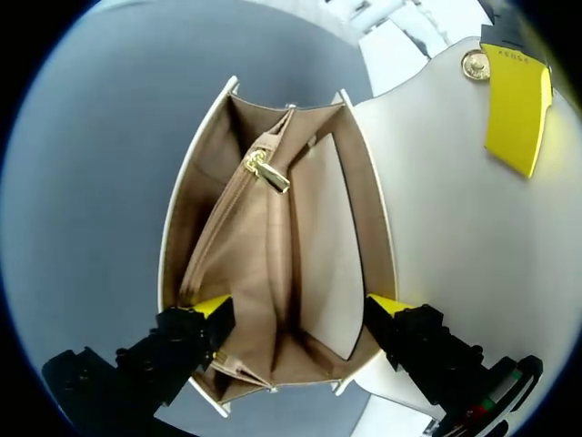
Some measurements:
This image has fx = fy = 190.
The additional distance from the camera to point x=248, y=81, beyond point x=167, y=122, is 4.9 centimetres.
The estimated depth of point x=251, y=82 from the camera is 19.3 centimetres.
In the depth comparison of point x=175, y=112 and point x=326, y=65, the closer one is point x=175, y=112.
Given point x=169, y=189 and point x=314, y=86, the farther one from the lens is point x=314, y=86.
